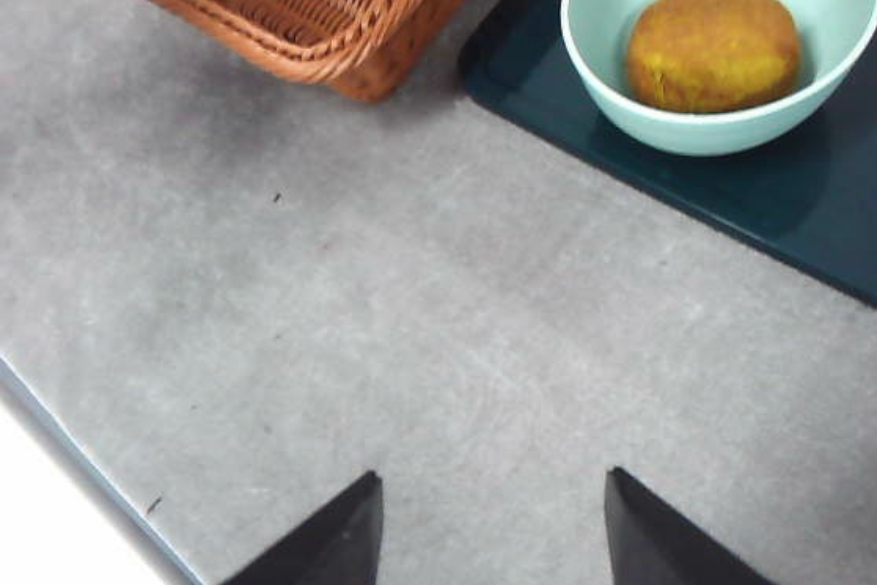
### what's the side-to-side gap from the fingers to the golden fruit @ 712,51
3.4 inches to the right.

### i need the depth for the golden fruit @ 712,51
11.1 inches.

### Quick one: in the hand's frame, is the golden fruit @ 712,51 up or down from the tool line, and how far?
2.8 inches up.

